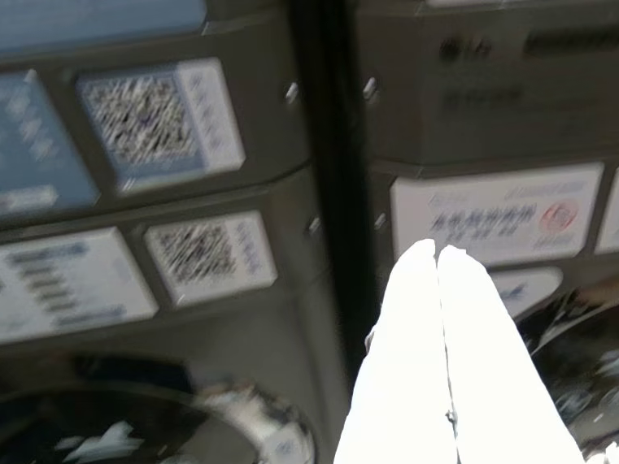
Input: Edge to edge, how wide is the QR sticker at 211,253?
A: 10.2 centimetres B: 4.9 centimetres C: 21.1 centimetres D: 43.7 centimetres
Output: A
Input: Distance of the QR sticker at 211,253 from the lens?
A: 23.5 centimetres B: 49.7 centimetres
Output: B
